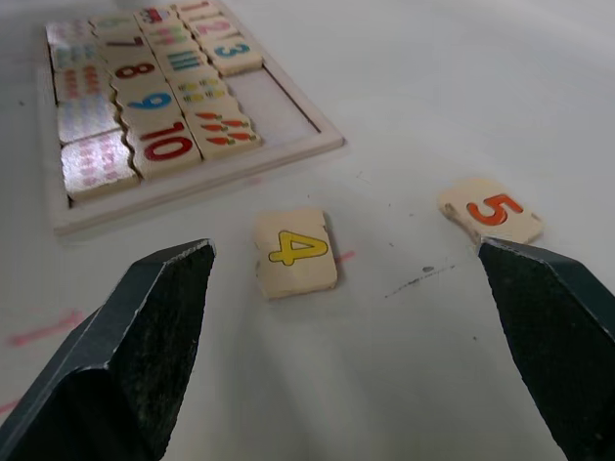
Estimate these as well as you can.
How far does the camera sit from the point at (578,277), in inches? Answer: 3 inches
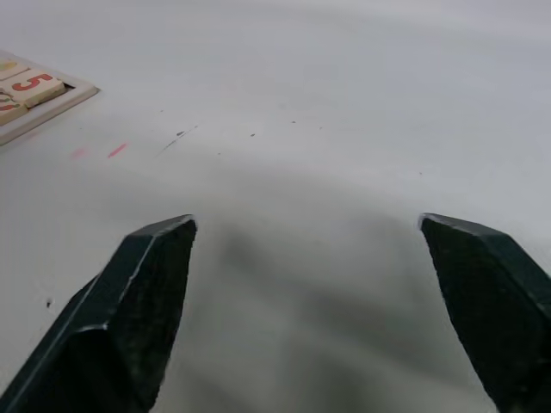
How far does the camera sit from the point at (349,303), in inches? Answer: 4 inches
